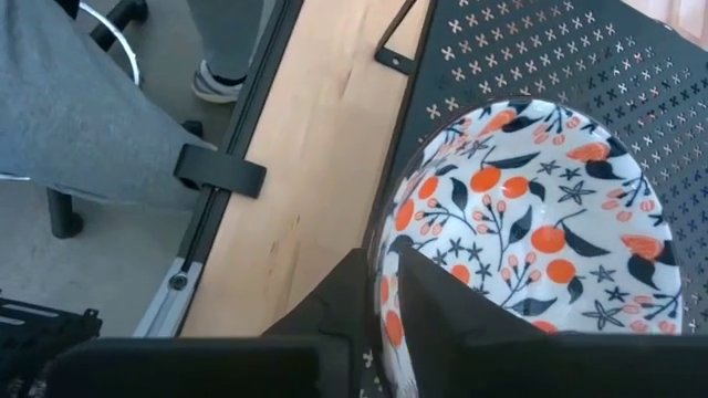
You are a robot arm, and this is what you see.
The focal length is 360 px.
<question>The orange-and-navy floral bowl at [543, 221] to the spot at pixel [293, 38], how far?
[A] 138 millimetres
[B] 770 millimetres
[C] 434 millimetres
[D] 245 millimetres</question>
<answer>D</answer>
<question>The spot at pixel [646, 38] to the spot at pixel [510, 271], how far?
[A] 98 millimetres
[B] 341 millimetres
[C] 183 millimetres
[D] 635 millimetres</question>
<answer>C</answer>
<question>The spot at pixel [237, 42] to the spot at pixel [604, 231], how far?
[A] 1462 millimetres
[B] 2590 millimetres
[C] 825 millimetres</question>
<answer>C</answer>
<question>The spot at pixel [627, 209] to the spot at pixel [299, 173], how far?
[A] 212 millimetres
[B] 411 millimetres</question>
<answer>A</answer>
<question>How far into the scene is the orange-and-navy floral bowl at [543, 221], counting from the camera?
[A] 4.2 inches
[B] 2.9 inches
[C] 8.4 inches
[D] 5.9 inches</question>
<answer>D</answer>
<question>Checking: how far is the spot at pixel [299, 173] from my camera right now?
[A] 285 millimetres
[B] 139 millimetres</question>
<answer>A</answer>
